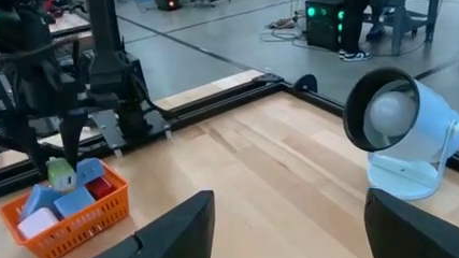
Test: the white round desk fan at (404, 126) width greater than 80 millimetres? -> yep
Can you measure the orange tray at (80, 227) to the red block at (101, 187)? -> roughly 71 millimetres
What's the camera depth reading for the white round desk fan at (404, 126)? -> roughly 438 millimetres
